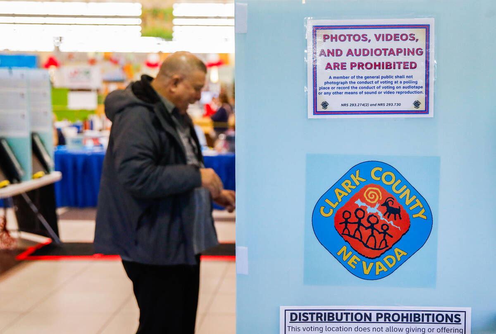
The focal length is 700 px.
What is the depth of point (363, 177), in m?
2.472
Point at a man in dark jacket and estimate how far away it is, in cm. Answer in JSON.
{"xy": [158, 193], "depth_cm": 299.9}
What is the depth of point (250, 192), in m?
2.490
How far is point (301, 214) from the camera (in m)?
2.492
